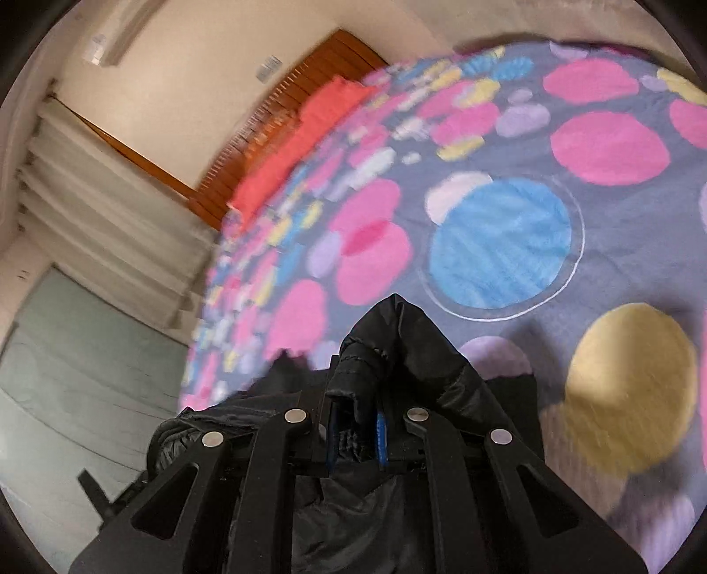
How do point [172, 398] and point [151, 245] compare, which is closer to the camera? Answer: Point [151, 245].
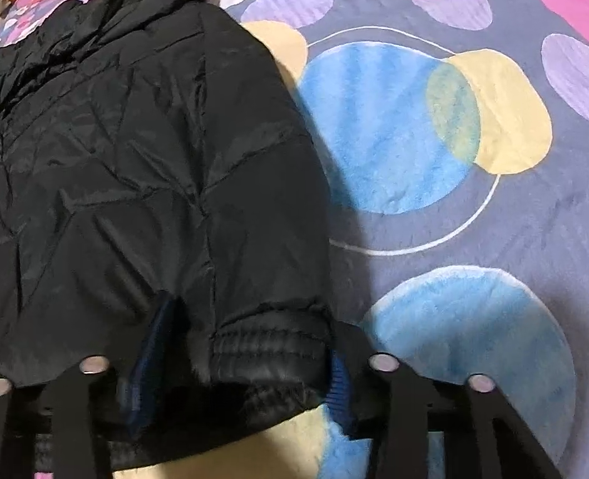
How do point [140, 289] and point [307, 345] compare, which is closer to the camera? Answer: Point [307, 345].
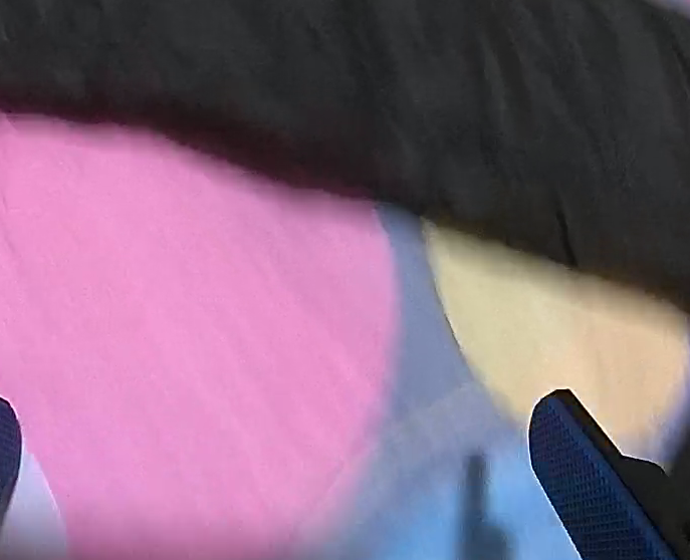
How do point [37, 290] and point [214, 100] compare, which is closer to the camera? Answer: Point [37, 290].
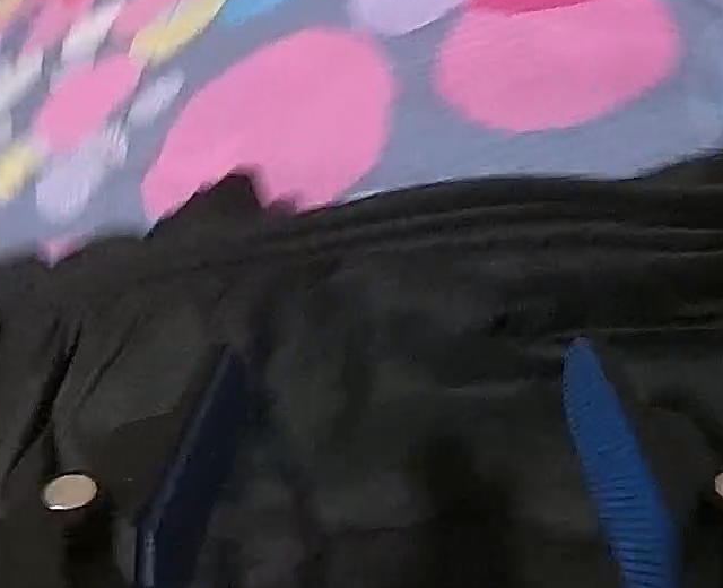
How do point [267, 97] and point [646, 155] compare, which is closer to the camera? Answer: Point [646, 155].
